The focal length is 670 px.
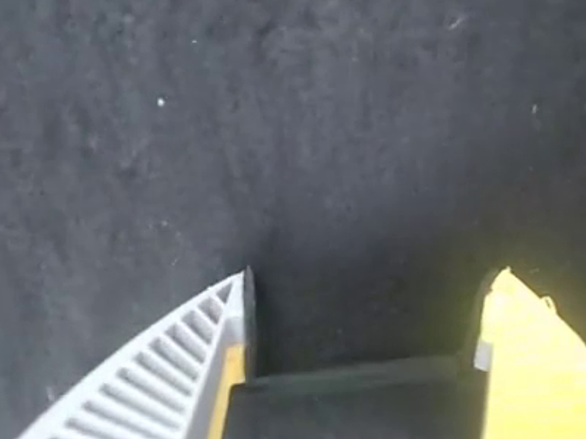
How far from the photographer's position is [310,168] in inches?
4.46

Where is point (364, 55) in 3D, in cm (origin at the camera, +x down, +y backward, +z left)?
(-2.7, -10.9, -1.2)

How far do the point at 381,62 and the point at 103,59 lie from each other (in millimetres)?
45

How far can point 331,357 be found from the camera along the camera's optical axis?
0.121 m

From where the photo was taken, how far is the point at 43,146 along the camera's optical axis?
0.111 m

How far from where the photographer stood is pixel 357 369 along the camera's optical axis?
0.397ft

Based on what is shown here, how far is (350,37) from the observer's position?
0.109 metres

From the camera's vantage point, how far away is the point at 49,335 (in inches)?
4.65

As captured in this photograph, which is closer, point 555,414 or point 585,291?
point 555,414

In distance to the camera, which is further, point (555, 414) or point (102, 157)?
point (102, 157)

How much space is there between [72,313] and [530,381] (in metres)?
0.075

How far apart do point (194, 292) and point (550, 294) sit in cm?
6.3

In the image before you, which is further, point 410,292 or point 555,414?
point 410,292

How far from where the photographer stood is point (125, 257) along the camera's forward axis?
116 millimetres

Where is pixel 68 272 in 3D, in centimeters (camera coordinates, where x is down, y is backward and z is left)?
(0.9, -11.6, 3.8)

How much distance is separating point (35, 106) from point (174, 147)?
0.023 meters

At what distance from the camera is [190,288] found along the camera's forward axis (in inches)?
4.60

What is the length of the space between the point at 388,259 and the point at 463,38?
40 mm

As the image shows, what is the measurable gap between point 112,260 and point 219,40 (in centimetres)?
4.1

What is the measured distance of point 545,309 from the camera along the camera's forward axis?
10.6 cm

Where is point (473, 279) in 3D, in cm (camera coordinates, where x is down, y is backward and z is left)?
(1.1, -11.8, -3.2)
